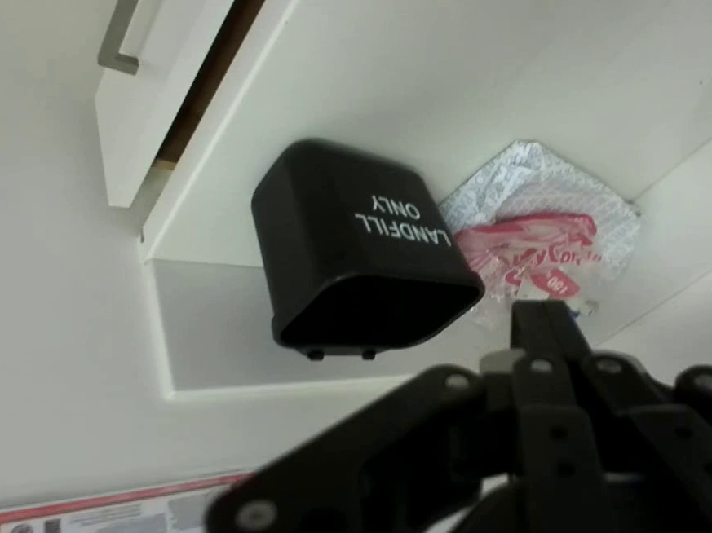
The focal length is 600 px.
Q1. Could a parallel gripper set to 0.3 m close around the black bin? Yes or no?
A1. yes

